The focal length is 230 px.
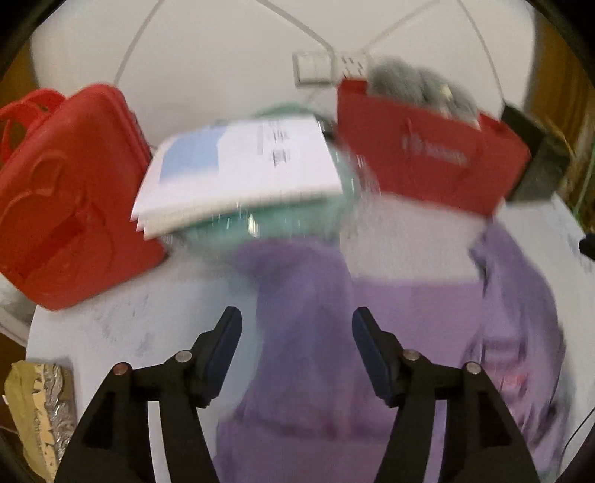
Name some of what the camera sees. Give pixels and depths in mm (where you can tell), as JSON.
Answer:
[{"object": "red case", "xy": [63, 193]}, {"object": "folded yellow garment", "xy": [37, 405]}, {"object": "purple T-shirt", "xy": [309, 297]}, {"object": "teal pillow", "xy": [283, 219], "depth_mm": 198}]

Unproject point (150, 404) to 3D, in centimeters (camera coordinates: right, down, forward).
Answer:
(-14.4, 15.2, 15.6)

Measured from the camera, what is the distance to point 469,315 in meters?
0.19

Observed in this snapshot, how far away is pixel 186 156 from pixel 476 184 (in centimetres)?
35.0

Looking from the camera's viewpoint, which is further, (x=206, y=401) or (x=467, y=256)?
(x=467, y=256)

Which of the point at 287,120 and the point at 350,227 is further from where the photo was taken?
the point at 350,227

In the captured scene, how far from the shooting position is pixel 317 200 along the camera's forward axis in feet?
0.65

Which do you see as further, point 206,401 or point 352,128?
point 352,128

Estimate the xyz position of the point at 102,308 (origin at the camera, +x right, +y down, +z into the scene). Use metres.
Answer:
(-0.255, 0.075, 0.216)

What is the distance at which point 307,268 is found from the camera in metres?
0.23

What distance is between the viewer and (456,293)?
206 millimetres

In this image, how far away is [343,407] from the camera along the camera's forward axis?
0.16 m

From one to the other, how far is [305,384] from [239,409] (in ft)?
0.21

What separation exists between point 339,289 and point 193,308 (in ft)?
0.49

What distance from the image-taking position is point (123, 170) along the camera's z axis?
16.4 centimetres

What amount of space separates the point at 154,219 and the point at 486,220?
0.43 metres

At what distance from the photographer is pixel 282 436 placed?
145 millimetres

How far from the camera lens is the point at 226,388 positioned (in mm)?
171
